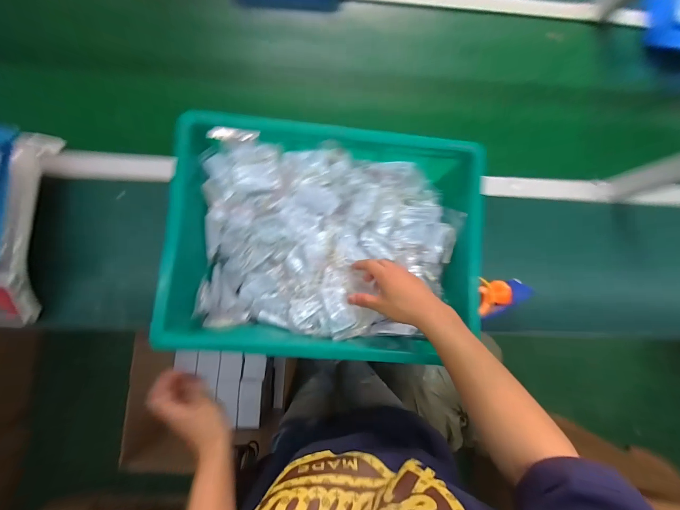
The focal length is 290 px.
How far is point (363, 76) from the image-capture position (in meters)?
0.83

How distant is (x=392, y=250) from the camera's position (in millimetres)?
504

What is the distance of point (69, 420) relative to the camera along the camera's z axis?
52.26 inches

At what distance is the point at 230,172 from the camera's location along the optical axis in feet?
1.58

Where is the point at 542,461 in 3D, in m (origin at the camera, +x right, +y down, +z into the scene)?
(0.203, 0.207, 0.290)

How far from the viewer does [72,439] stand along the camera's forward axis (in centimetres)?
131.8

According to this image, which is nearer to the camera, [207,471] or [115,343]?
[207,471]

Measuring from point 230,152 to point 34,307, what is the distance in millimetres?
473

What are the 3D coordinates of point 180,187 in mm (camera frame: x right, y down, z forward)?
(-241, -103, 438)

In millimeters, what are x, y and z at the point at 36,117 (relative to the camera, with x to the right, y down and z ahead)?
(-898, -408, 861)

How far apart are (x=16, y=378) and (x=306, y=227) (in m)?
1.62

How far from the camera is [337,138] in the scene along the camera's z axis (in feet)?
1.53

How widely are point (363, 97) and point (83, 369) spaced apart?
1.69 m

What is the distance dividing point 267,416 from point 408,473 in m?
0.89

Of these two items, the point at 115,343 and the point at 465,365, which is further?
the point at 115,343

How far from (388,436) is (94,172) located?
33.09 inches

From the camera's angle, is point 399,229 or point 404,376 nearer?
point 399,229

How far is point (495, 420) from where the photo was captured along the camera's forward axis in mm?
317

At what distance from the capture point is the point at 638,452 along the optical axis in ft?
4.15

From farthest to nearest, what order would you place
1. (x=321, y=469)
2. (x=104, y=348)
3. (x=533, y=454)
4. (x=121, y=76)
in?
1. (x=104, y=348)
2. (x=121, y=76)
3. (x=321, y=469)
4. (x=533, y=454)

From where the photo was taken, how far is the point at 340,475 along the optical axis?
0.32 meters

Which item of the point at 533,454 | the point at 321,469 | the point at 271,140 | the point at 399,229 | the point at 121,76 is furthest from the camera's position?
the point at 121,76

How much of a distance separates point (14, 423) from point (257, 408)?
3.880 feet
